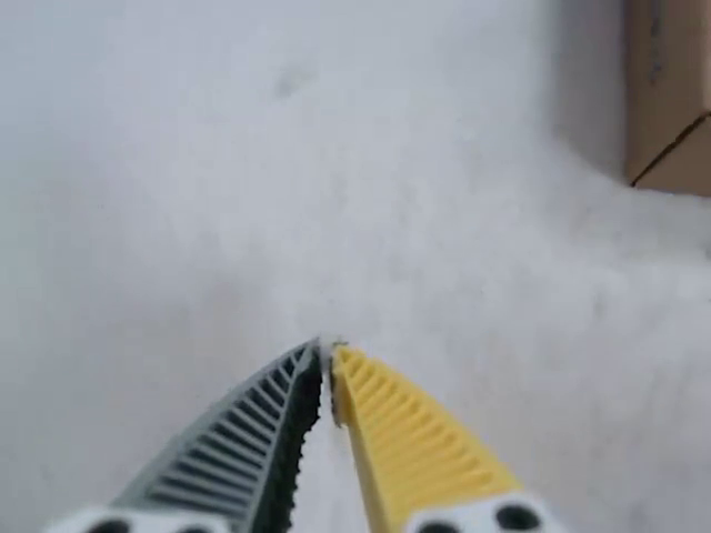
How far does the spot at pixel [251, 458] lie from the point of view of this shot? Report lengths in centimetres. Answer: about 9.2 cm
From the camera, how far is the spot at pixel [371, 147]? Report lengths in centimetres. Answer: about 21.2 cm
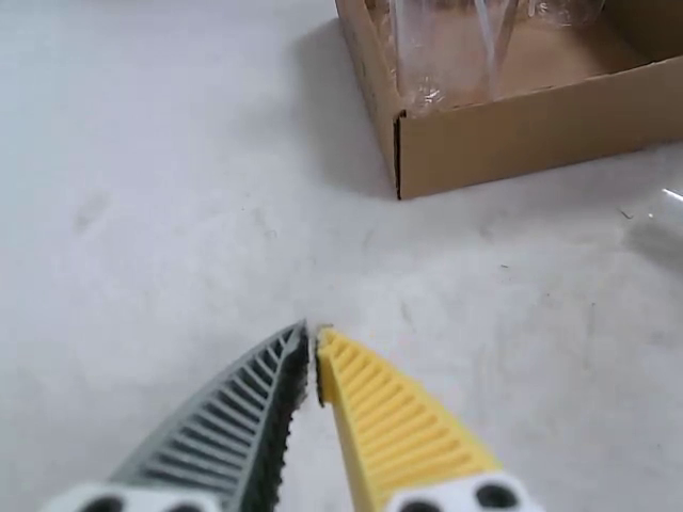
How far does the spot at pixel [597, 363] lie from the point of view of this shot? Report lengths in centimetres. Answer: about 17.3 cm
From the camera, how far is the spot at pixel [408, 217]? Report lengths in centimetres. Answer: about 21.8 cm
